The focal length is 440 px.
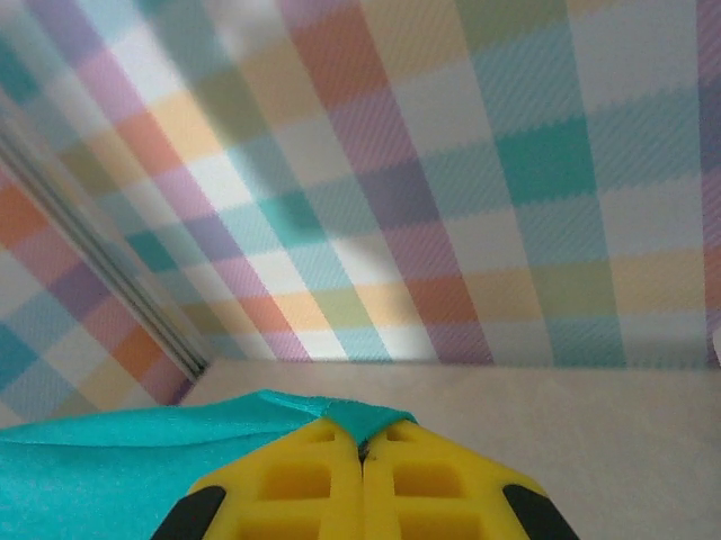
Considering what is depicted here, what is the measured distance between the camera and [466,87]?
447 millimetres

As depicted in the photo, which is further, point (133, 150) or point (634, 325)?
point (133, 150)

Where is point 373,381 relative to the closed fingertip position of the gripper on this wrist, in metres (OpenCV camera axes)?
(0.029, 0.151, 0.652)

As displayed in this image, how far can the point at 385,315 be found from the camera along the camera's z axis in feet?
2.318

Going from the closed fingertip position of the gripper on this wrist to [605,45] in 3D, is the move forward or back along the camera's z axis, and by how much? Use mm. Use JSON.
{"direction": "forward", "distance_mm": 291}

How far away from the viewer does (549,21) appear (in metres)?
0.388

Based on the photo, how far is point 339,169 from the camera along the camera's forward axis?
22.25 inches

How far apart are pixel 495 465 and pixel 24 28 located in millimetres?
808

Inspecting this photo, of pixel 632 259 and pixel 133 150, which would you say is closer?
pixel 632 259

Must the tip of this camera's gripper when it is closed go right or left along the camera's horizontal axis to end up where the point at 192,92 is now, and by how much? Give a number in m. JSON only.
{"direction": "left", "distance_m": 0.214}

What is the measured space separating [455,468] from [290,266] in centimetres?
66.0

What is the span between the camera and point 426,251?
597 millimetres

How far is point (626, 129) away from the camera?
1.375ft

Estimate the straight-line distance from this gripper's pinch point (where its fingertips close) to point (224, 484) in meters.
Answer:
0.035

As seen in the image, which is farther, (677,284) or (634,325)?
(634,325)

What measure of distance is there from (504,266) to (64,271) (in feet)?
2.578

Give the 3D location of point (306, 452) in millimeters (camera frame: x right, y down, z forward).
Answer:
(-8, 30, 73)

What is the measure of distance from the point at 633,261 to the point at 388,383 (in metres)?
0.400

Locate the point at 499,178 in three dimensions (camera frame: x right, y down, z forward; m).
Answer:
(0.162, -0.105, 0.495)

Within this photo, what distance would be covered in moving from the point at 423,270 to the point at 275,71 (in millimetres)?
317

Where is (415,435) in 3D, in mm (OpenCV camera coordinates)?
(11, 29, 79)

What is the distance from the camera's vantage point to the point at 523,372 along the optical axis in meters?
0.632

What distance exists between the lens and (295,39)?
1.574 ft

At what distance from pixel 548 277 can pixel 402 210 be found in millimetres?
200

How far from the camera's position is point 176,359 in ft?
3.310

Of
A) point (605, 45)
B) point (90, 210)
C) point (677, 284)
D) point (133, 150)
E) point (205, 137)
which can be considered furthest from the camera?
point (90, 210)

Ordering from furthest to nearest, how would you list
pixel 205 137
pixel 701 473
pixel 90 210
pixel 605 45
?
pixel 90 210
pixel 205 137
pixel 701 473
pixel 605 45
